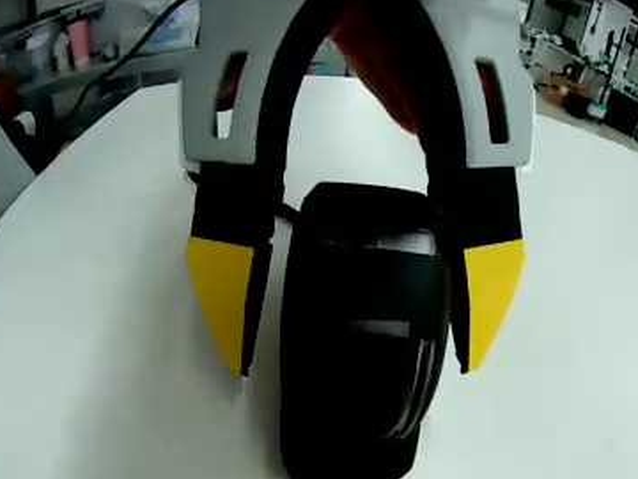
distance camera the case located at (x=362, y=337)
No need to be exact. 8 cm
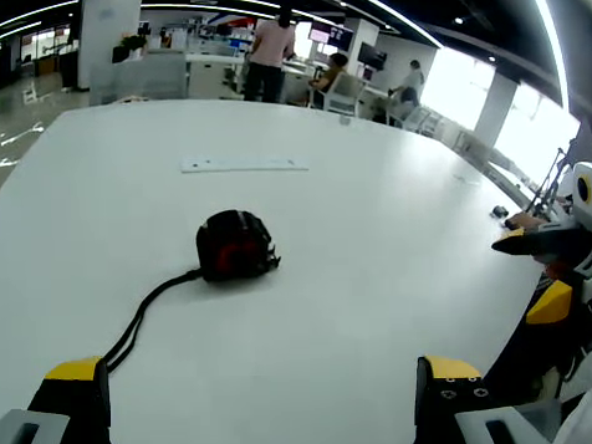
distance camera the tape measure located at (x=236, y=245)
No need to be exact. 28 cm
